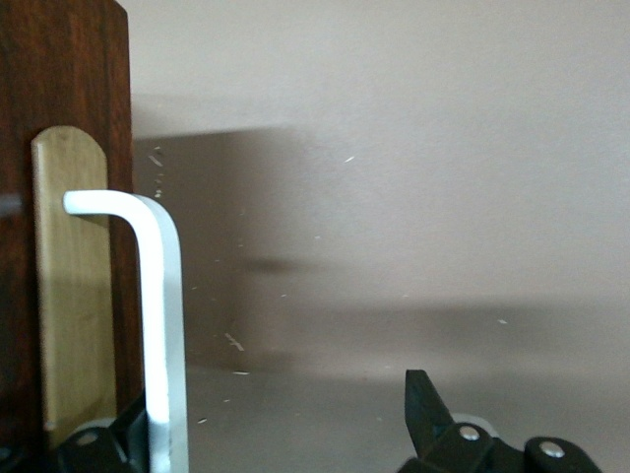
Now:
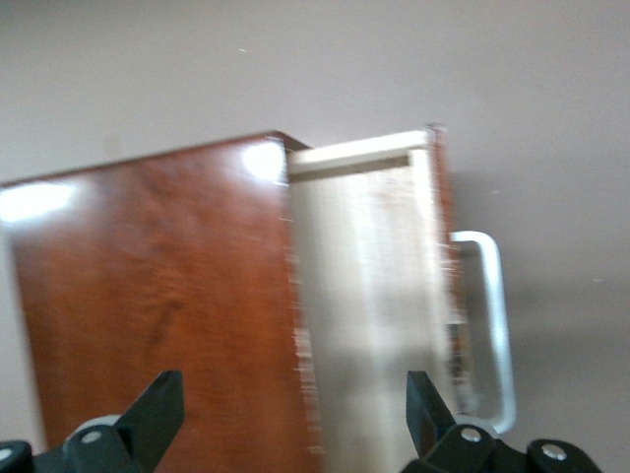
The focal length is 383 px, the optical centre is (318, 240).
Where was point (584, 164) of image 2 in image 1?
[486, 126]
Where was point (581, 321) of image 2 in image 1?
[466, 391]
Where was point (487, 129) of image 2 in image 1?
[340, 58]
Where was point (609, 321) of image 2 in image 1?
[510, 395]
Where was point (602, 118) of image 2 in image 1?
[518, 53]
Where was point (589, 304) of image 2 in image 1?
[480, 364]
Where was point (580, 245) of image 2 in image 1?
[472, 264]
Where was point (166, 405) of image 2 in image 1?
on the gripper
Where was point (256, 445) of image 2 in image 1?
out of view
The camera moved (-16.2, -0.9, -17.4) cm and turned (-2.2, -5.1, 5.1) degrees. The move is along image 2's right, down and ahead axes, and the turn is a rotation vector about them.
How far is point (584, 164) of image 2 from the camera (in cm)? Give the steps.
Same point in image 1: (486, 126)
Lens distortion: small
Without the rotation = (486, 126) rotated by (2.2, 5.1, -5.1) degrees = (519, 87)
Disparity in y = 87 - 164 = -77 px
Pixels from centre = 87 - 240 = -153 px
Depth = (focal length × move down - pixels from centre × move ahead) / disparity = (383 × (-0.9) - (-153) × (-17.4)) / (-77) = (-344.7 - 2662.2) / (-77) = -3006.9 / (-77) = 39.1 cm
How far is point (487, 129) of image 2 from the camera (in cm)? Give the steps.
Same point in image 1: (340, 58)
Lens distortion: small
Without the rotation = (340, 58) rotated by (2.2, 5.1, -5.1) degrees = (358, 35)
Disparity in x = 358 - 487 = -129 px
Pixels from centre = 358 - 318 = 40 px
Depth = (focal length × move right - pixels from centre × move ahead) / disparity = (383 × (-16.2) - 40 × (-17.4)) / (-129) = (-6204.6 - (-696)) / (-129) = -5508.6 / (-129) = 42.7 cm
